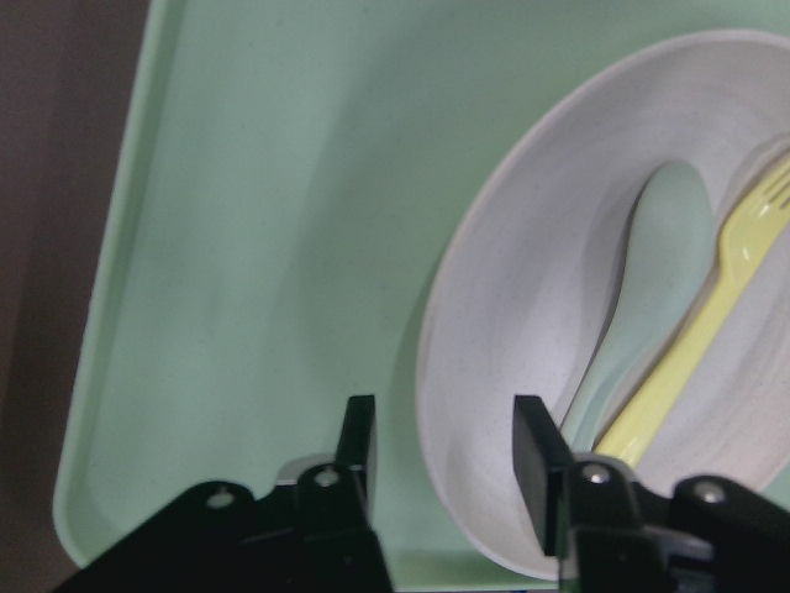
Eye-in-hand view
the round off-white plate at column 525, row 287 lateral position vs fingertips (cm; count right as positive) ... 3.0
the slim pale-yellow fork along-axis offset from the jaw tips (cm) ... 8.0
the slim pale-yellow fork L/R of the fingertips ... right
